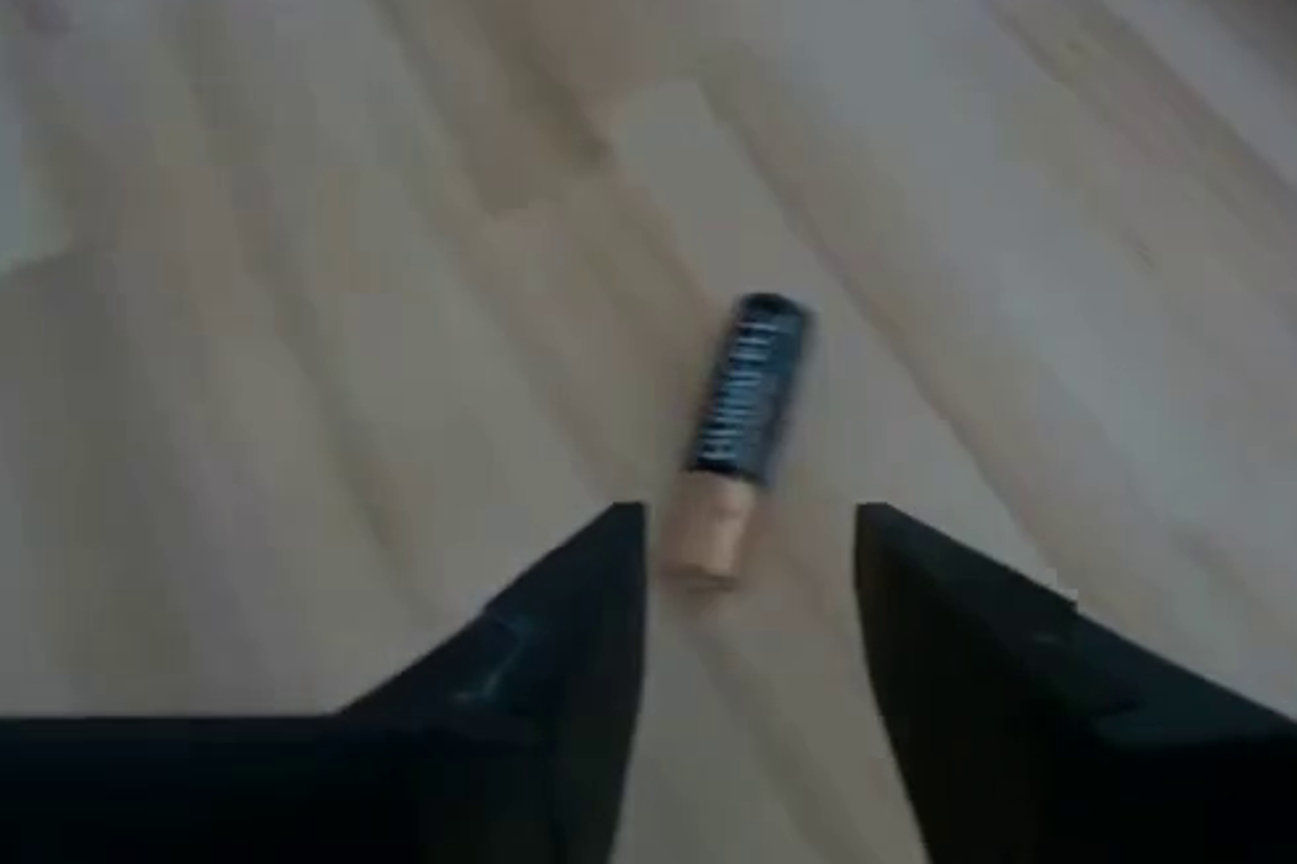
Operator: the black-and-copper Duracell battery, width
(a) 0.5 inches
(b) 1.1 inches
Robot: a
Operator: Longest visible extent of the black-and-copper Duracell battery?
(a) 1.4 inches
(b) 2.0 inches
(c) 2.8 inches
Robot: b
